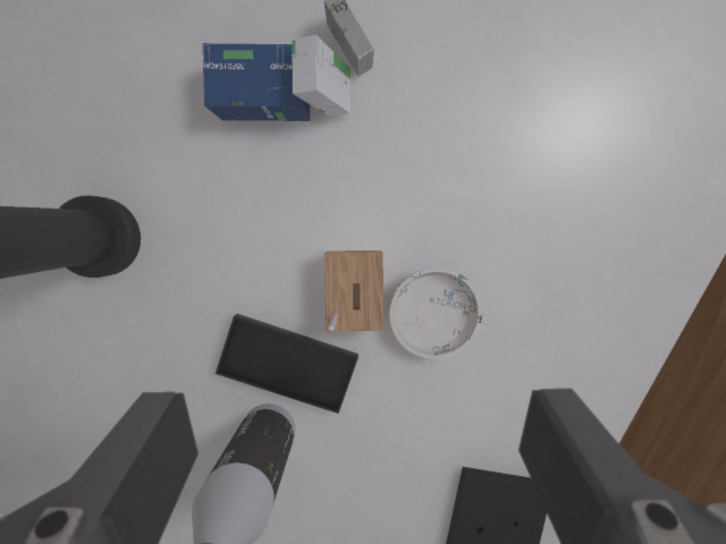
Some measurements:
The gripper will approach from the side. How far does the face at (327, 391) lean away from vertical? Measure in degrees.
about 90 degrees
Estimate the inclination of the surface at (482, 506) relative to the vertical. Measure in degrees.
about 90 degrees
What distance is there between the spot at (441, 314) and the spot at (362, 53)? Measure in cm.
about 28.8 cm
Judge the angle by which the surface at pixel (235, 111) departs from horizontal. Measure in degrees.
about 89 degrees
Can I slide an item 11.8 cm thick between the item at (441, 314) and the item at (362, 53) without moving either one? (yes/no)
yes
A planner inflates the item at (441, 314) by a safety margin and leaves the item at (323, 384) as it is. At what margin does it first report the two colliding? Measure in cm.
about 5.0 cm
